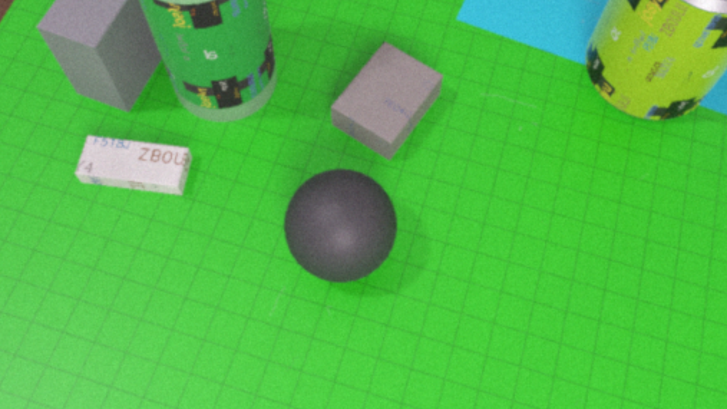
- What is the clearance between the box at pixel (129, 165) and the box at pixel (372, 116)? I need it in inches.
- Approximately 3.2 inches.
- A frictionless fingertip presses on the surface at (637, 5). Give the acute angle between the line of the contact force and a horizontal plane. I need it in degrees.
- Approximately 0 deg.
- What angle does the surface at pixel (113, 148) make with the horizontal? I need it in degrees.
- Approximately 0 deg.
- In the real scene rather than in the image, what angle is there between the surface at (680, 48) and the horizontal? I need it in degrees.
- Approximately 90 deg.
